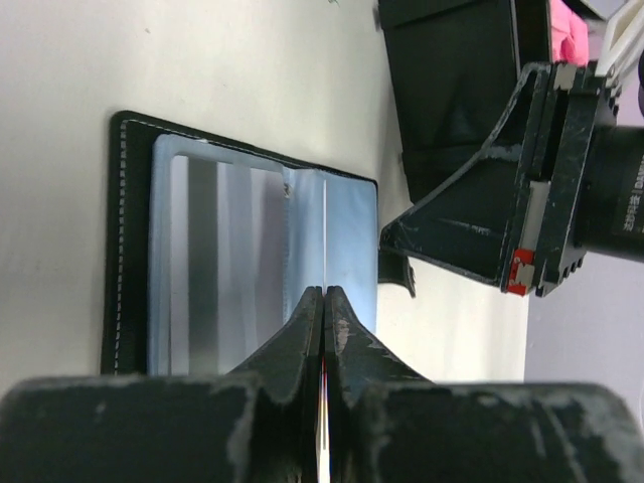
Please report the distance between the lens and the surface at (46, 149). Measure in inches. The surface at (46, 149) sits about 4.8 inches away.
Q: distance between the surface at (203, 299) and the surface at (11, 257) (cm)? Roughly 5.9 centimetres.
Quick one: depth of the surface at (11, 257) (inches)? Around 4.6 inches.
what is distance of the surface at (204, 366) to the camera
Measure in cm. It's roughly 15.5 centimetres from the lens.
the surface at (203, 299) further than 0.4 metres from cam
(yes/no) no
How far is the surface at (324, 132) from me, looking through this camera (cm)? It's about 22.4 centimetres away.
